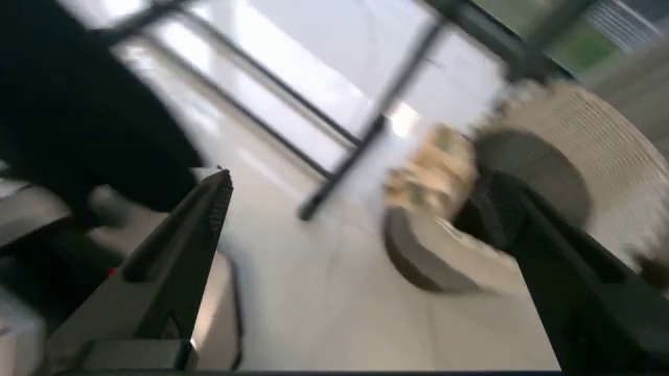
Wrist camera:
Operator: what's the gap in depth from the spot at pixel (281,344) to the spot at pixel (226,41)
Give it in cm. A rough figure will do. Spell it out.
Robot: Twenty-six centimetres.
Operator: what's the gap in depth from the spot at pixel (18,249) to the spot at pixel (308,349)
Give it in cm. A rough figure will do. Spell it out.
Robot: Thirty-one centimetres.
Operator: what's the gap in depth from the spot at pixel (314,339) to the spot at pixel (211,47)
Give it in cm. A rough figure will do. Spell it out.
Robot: Twenty-two centimetres.
